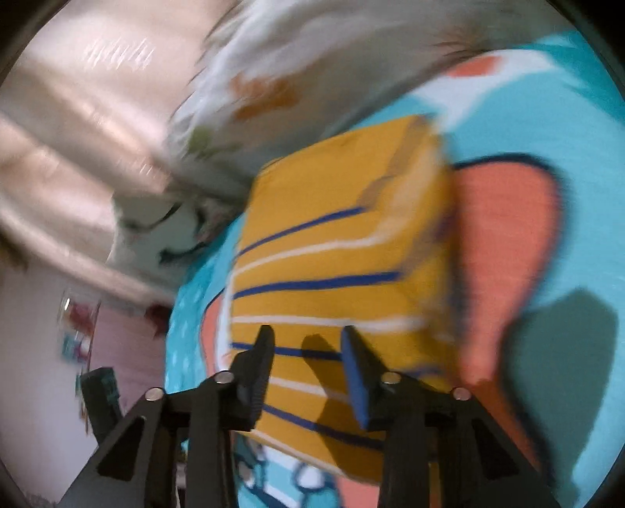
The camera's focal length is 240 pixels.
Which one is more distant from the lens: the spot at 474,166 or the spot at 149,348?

spot at 149,348

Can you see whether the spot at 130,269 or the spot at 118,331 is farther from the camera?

spot at 118,331

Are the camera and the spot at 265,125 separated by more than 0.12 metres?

Yes.

